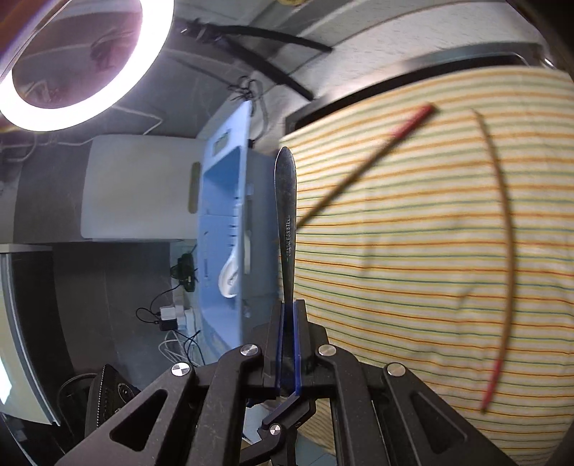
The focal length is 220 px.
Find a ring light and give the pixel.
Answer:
(72,53)

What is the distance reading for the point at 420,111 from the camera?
12.3cm

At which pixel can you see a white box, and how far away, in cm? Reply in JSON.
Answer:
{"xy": [136, 186], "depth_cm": 44.3}

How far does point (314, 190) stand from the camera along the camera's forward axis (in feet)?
0.709

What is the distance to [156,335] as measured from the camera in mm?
704

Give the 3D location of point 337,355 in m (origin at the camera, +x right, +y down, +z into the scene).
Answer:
(0.018, 0.041, 0.076)

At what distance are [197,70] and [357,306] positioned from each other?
43.8cm

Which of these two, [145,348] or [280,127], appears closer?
[280,127]

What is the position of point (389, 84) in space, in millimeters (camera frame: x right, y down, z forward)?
(108, -176, 171)

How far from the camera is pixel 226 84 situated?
32.9 cm

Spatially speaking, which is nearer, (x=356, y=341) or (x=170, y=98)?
(x=356, y=341)

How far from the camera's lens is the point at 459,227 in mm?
116

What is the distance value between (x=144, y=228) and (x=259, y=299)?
0.395m

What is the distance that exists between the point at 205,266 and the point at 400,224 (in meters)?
0.333

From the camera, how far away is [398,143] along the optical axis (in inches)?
5.75

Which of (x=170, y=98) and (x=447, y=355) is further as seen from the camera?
(x=170, y=98)

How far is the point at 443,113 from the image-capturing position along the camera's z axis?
0.367 feet

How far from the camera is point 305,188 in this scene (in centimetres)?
22.6

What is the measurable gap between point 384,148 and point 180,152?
0.530 meters
